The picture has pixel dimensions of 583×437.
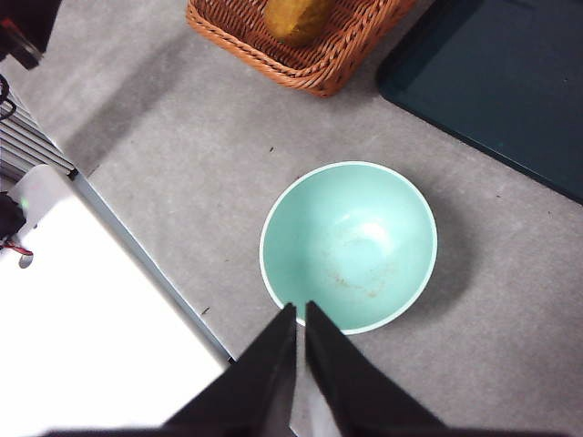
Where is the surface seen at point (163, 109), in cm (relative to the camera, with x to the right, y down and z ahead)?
(-14.9, -11.9, 45.3)

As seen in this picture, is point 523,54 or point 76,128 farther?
point 76,128

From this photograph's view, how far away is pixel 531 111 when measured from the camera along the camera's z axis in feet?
1.03

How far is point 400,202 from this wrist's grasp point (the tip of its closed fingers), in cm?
19.3

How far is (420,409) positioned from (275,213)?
23.8 cm

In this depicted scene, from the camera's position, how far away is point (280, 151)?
384mm

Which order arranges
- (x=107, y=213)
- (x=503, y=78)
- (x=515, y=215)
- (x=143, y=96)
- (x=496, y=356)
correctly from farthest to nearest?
(x=143, y=96)
(x=107, y=213)
(x=503, y=78)
(x=515, y=215)
(x=496, y=356)

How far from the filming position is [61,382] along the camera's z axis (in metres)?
0.37

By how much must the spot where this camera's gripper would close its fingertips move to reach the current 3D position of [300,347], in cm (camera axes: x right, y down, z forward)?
(0.0, 7.0, 19.1)

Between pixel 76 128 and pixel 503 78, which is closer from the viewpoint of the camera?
pixel 503 78

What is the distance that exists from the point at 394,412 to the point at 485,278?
24.8cm

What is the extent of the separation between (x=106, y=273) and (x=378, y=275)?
261mm

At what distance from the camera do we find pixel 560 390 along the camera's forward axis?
0.25 meters

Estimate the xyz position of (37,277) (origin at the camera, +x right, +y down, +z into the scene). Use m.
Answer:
(-0.267, 0.061, 0.422)

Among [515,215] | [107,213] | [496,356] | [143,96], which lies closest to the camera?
[496,356]

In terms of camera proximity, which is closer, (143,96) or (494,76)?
(494,76)

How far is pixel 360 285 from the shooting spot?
313mm

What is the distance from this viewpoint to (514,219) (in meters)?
0.30

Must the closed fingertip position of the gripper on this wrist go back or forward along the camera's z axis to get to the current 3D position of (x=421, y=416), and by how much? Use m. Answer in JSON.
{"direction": "back", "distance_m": 0.055}

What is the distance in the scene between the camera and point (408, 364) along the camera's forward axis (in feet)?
0.94

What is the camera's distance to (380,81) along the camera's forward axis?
0.37 metres

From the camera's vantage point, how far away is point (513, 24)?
34.6cm

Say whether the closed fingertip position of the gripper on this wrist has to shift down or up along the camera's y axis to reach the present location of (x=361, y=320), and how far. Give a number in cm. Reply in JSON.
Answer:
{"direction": "down", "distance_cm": 4.0}

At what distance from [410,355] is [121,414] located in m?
0.24

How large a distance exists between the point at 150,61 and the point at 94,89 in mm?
81

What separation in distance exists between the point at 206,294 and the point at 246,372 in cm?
28.4

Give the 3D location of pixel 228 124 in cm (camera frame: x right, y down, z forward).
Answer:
(-7.1, -9.4, 41.6)
